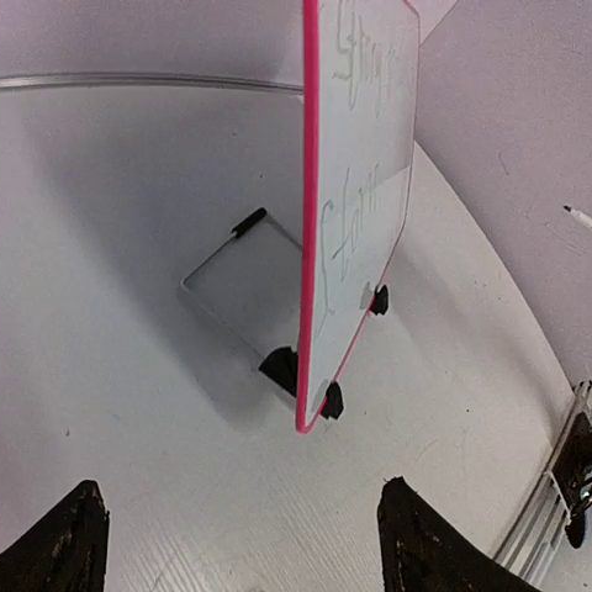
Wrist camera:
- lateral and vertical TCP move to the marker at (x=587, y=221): Right: 11.1 inches / up: 0.9 inches
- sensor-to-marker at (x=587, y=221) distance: 10.5 inches
